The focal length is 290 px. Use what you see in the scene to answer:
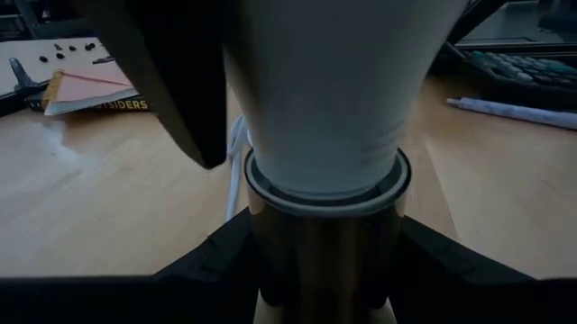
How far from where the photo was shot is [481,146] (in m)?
0.21

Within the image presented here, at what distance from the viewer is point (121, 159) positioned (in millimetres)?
235

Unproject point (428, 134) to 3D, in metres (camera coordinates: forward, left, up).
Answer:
(0.234, -0.111, 0.024)

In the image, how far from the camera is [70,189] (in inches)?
8.04

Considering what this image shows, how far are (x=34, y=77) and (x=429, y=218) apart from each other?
646 millimetres

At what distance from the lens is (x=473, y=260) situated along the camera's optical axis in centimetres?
6.4

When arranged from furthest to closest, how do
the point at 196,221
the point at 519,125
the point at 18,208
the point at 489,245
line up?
1. the point at 519,125
2. the point at 18,208
3. the point at 196,221
4. the point at 489,245

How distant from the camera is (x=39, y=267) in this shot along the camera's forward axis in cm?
14.6

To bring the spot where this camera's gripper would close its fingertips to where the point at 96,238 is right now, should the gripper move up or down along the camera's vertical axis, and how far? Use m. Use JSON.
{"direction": "down", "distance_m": 0.022}

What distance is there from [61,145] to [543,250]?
0.36 metres

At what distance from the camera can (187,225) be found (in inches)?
6.51

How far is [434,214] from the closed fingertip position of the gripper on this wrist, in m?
0.09

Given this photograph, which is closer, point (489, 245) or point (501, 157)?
point (489, 245)

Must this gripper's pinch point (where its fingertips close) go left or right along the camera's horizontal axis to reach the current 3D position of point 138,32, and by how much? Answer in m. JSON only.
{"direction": "left", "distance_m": 0.031}

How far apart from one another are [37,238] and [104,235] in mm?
39

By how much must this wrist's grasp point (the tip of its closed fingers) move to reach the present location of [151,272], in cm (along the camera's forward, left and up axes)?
(3.0, 7.7, -3.3)

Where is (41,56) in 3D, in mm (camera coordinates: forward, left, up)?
(655, 566, 245)

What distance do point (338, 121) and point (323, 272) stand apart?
0.04 metres

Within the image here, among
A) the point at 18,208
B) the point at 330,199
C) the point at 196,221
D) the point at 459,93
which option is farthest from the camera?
the point at 459,93

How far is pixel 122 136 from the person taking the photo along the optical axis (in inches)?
10.71

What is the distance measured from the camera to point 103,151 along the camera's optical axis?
0.820 feet

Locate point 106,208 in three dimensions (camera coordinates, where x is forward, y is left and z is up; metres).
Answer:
(0.183, 0.116, -0.028)

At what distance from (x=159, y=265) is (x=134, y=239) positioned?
0.03 meters

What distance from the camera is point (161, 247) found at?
153 millimetres

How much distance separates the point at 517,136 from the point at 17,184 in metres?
0.38

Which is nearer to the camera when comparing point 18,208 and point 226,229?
point 226,229

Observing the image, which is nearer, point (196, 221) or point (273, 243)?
point (273, 243)
